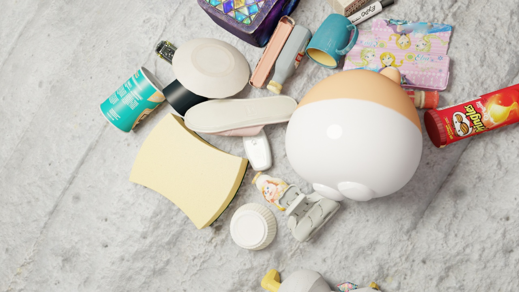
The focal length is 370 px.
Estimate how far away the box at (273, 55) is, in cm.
89.5
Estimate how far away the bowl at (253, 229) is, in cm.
87.9
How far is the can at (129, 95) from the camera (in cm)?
94.8
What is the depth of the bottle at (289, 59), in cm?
89.0
